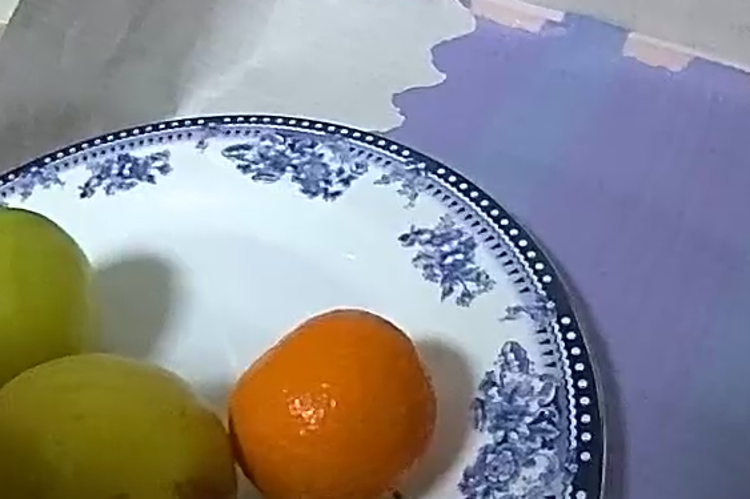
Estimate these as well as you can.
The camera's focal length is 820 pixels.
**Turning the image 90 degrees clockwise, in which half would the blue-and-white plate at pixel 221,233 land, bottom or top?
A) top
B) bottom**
A

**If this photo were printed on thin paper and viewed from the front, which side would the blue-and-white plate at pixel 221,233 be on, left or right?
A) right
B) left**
B

